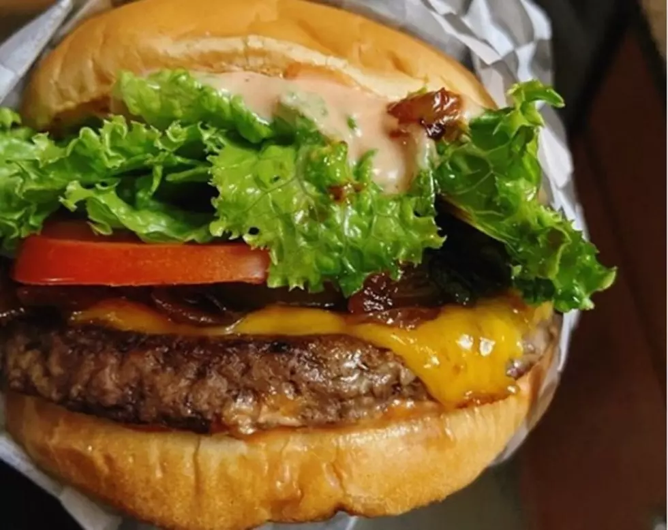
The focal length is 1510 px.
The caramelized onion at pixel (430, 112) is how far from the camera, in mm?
Depth: 285 mm.
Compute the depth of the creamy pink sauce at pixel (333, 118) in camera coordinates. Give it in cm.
Roughly 28.3 cm.
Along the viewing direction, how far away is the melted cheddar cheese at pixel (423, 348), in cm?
I'd estimate 28.4 cm.
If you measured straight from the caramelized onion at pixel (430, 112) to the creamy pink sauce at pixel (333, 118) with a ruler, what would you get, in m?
Roughly 0.018 m in a straight line.
